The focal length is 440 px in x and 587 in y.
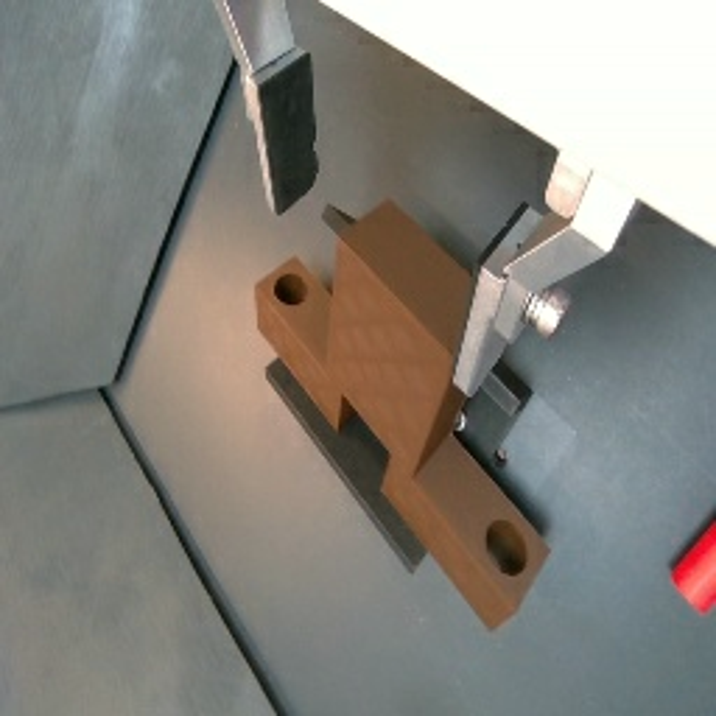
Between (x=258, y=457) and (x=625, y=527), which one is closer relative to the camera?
(x=625, y=527)

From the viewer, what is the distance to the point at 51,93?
303mm

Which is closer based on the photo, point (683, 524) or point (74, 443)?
point (683, 524)

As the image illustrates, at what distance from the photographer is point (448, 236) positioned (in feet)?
0.801

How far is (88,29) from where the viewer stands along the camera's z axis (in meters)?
0.294

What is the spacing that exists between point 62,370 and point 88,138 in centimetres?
15.0

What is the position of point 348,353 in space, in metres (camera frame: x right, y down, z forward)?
(-0.001, -0.001, 0.200)

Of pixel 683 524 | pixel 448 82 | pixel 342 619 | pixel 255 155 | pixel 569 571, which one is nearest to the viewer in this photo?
pixel 683 524

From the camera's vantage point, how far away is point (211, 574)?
0.335 metres

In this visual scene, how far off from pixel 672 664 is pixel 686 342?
0.359 feet

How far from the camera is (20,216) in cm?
32.6

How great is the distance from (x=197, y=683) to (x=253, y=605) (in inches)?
2.05

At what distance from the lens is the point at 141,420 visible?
373 mm

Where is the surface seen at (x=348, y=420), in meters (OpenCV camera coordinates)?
(-0.001, 0.027, 0.249)

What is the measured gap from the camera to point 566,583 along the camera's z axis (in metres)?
0.217

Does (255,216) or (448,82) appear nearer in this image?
(448,82)

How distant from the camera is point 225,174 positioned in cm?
32.4

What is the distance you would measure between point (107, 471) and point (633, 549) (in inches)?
14.63

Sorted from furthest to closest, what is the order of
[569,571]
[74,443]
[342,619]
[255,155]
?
[74,443] → [255,155] → [342,619] → [569,571]

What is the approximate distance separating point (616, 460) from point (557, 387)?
1.42 inches

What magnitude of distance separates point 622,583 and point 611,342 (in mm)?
86

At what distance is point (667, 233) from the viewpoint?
0.196m

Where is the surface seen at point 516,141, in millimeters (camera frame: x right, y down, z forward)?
(87, -85, 227)
